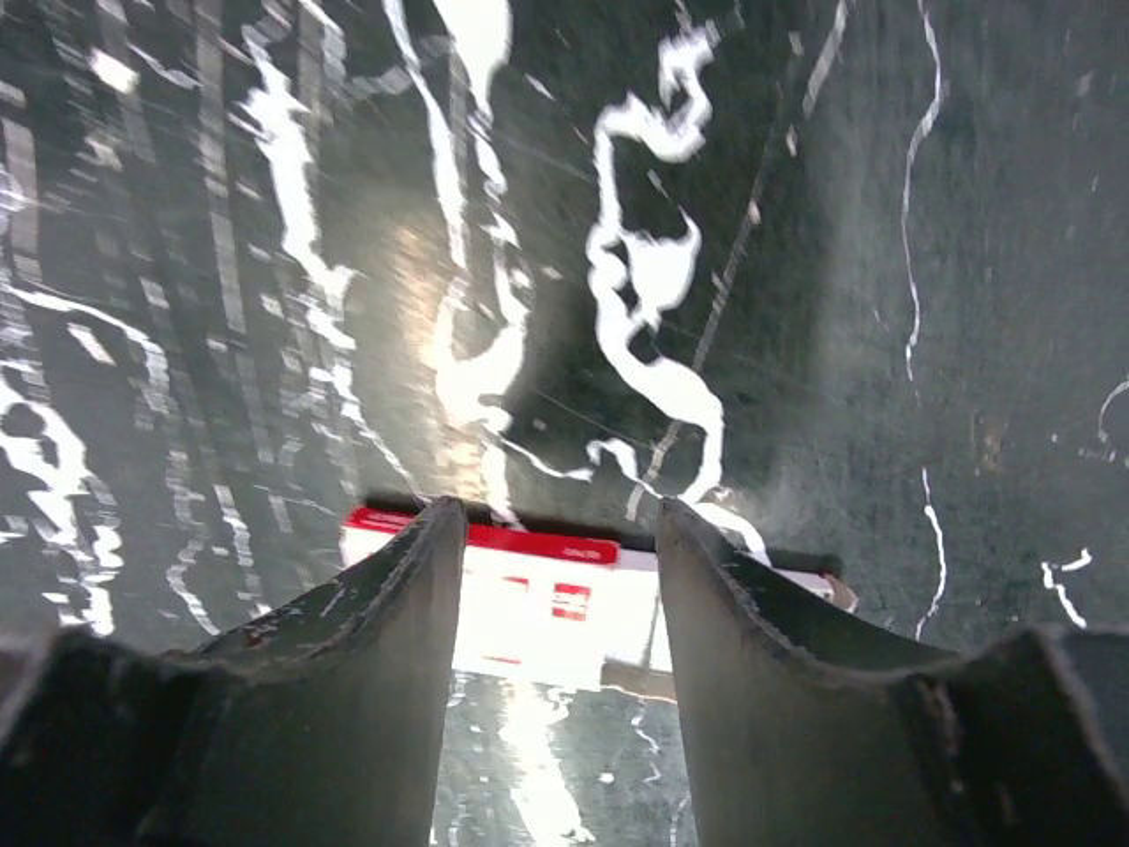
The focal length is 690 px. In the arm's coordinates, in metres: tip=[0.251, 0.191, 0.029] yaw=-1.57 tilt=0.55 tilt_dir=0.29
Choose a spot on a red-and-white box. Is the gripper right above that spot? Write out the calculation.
Red-and-white box: at (565, 592)
Going straight down, the gripper lands at: (579, 481)
Error right in the picture ≈ -0.002 m
Error up in the picture ≈ -0.025 m
Picture right, in the arm's axes = (cos(yaw), sin(yaw)) = (cos(-1.57), sin(-1.57)) = (0.001, -1.000)
Picture up, in the arm's axes = (-sin(yaw), cos(yaw)) = (1.000, 0.001)
Move = error right * picture right + error up * picture up = -0.002 * (0.001, -1.000) + (-0.025) * (1.000, 0.001) = (-0.025, 0.002) m
Goal = tip + move = (0.251, 0.191) + (-0.025, 0.002) = (0.226, 0.193) m
Length of the move = sqrt((-0.025)^2 + 0.002^2) = 0.025 m
Lined up (within 0.02 m)? 0.025 >= 0.02, so no
